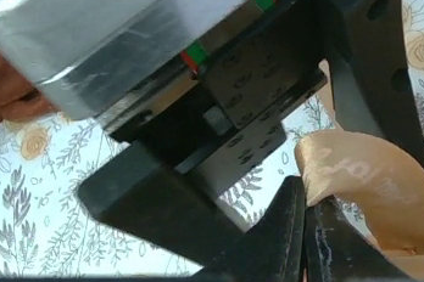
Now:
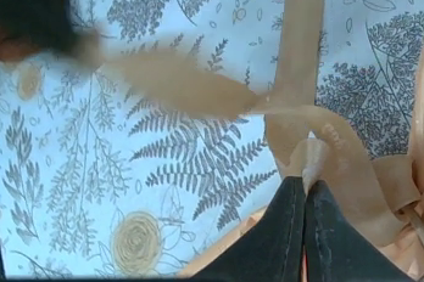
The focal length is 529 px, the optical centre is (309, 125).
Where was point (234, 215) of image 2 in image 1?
hidden
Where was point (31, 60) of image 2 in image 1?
[39, 121]
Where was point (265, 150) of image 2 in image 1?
hidden
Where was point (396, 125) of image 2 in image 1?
hidden
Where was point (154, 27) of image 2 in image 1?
hidden
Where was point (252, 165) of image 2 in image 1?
hidden
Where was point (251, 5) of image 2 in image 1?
hidden
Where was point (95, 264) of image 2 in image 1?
out of view
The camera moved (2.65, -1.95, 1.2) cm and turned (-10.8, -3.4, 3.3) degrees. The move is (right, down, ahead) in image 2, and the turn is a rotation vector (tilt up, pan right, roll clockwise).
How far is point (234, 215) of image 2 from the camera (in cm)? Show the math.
In image 1: hidden, so can't triangulate
Depth by eye ~ 30.3 cm
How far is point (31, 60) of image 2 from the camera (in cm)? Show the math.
In image 1: (39, 121)
Lens distortion: small
Without the rotation = (39, 121) rotated by (10.8, 3.4, -3.3) degrees = (71, 36)
Disparity in x = 71 - 31 = 40 px
Pixels from centre = 71 - 309 = -238 px
Depth = (focal length * move right - pixels from centre * move ahead) / disparity = (529 * 2.65 - (-238) * 1.2) / 40 = (1401.85 - (-285.6)) / 40 = 1687.45 / 40 = 42.2 cm
